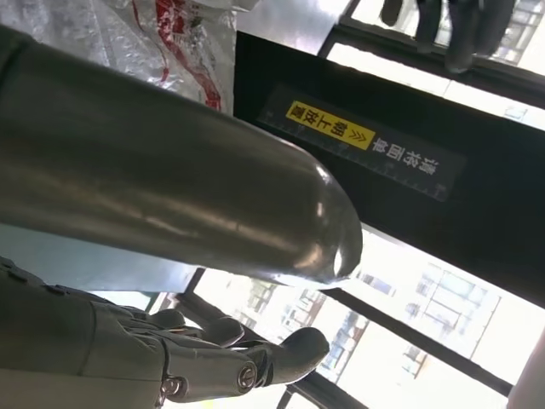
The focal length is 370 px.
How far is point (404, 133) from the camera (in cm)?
34.9
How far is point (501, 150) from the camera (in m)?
0.32
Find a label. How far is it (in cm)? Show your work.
Position in the image: (308, 115)
Endpoints: (290, 108), (370, 141)
Span in pixels = sqrt((370 - 290)^2 + (141 - 108)^2) = 87 px
Physical span ≈ 8.8 cm
Distance = focal length * physical span / span in pixels = 370 * 8.8 / 87 = 37.4 cm
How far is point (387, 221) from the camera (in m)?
0.34
